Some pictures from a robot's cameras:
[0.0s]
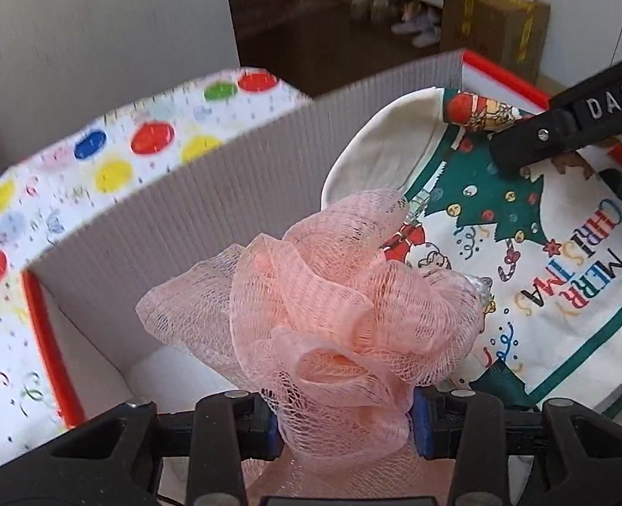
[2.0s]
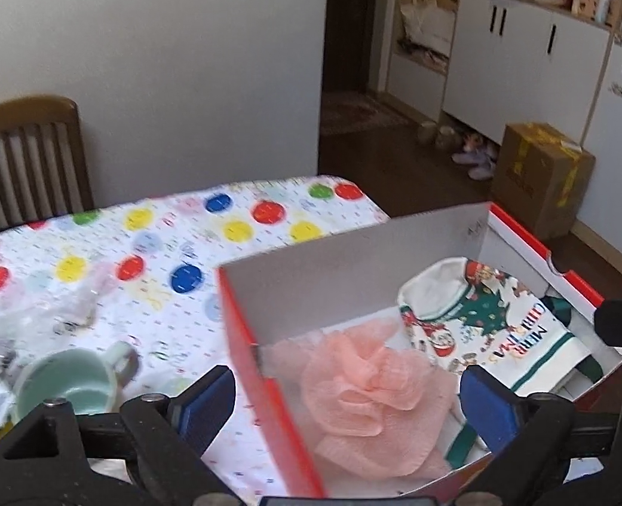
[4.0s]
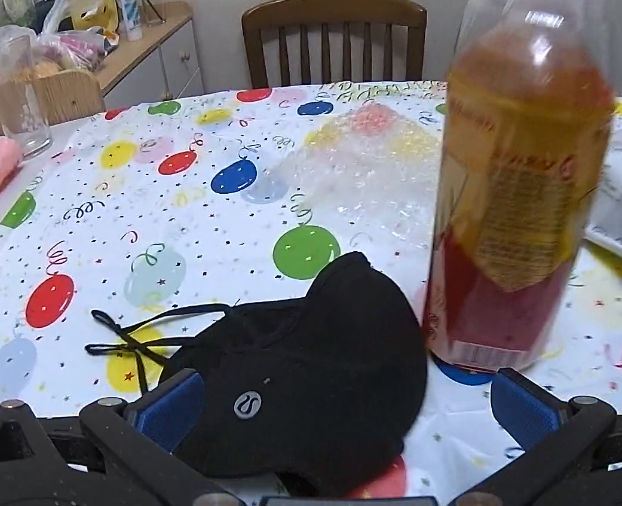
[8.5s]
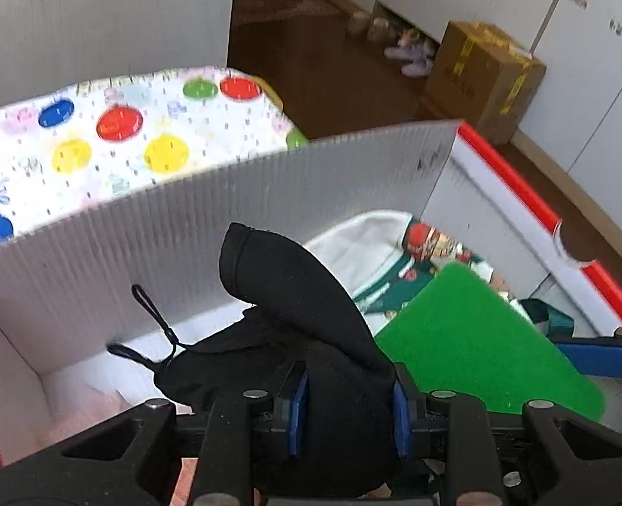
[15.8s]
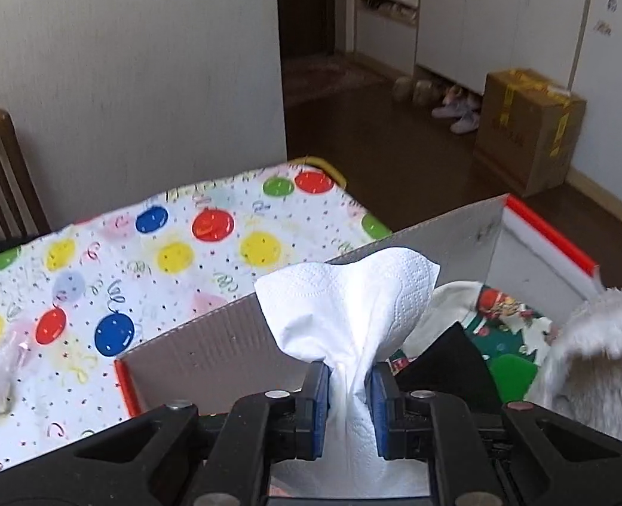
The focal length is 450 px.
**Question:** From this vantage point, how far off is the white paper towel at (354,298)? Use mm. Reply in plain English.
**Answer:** About 167 mm from the camera.

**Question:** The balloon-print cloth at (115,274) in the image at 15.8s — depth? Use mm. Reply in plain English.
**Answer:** Depth: 411 mm.

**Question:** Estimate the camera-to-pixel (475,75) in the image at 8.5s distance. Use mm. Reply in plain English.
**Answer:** Looks like 1542 mm.

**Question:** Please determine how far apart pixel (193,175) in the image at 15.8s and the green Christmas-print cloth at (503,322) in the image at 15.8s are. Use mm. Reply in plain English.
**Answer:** ~1132 mm

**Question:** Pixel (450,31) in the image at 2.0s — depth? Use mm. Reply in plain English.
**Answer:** 2428 mm from the camera.

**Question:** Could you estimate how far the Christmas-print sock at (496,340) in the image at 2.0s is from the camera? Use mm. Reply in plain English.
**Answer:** About 375 mm.

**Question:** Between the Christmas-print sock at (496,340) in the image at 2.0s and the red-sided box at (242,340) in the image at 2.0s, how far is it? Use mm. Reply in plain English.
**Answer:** Roughly 227 mm in a straight line.

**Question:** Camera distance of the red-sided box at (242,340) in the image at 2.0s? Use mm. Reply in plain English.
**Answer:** Its depth is about 304 mm.

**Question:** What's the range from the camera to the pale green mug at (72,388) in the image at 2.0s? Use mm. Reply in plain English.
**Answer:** That's 321 mm.

